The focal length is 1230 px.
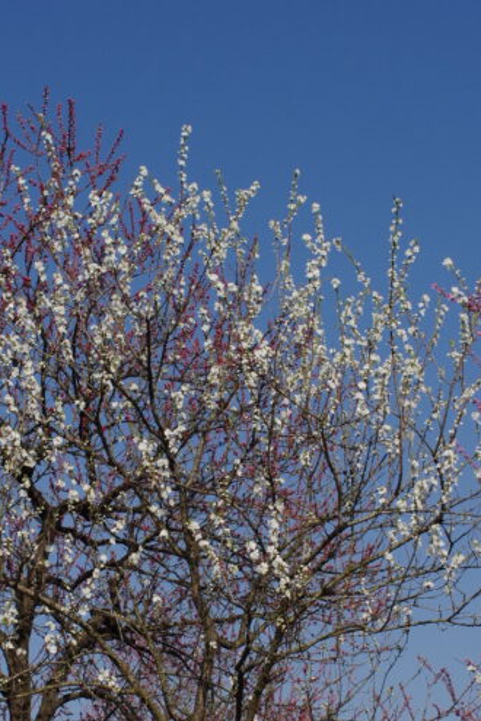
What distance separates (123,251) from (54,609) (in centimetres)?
364

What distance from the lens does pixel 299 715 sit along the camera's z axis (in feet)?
40.8

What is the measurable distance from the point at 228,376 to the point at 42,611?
118 inches

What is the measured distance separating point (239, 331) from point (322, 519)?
2009mm

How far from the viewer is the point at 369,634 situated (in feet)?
34.5

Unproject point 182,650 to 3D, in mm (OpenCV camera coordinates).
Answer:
(-656, 3316, 13813)

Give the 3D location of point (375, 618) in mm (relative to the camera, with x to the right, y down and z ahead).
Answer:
(1184, 2263, 10678)

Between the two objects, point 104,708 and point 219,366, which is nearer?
point 219,366

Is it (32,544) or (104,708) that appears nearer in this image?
(32,544)

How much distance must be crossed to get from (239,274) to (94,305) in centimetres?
153

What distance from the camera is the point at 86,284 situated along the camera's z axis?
12.4 m

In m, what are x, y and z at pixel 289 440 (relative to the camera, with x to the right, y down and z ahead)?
(0.46, 0.77, 11.68)

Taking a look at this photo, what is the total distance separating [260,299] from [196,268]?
747 millimetres

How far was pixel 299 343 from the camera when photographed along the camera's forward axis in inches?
452

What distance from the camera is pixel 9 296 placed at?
12.9 meters

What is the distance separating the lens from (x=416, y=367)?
1070 centimetres

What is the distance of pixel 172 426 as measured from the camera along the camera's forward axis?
12.2 meters

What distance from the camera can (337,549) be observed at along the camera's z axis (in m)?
10.8

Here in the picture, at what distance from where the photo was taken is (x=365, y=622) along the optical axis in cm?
1047

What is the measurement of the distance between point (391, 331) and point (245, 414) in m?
1.81
